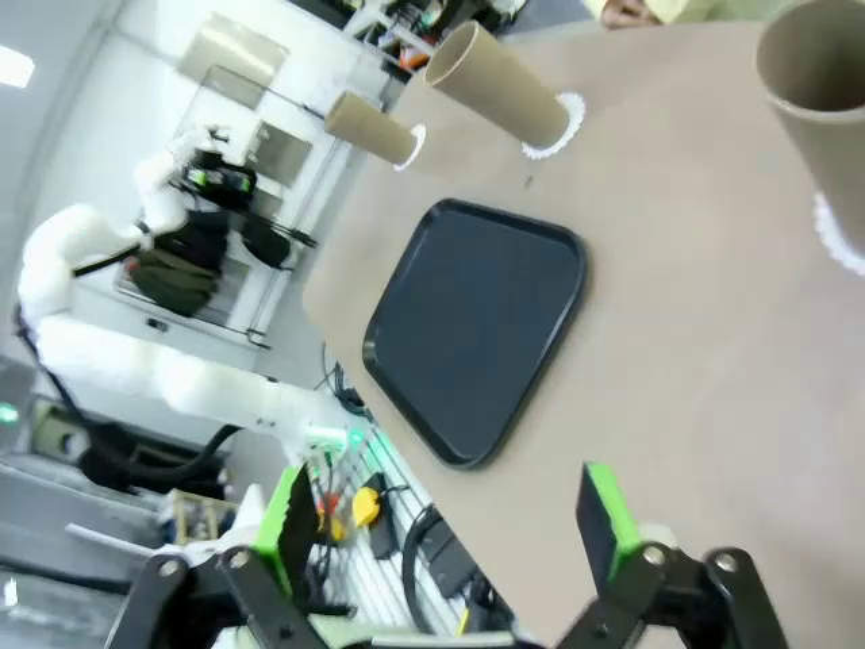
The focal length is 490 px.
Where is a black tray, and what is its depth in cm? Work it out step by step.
Pixel: (479, 303)
Edges: (413, 426), (523, 218)
Span in the image = sqrt((523 - 413)**2 + (426 - 218)**2) = 235 px
Physical span ~ 26.1 cm
Distance = focal length * physical span / span in the image = 490 * 26.1 / 235 = 54.4 cm
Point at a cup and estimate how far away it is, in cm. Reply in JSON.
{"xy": [473, 68], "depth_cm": 43.1}
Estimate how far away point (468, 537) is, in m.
0.442
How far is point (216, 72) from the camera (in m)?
3.250
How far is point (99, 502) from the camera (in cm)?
278.3
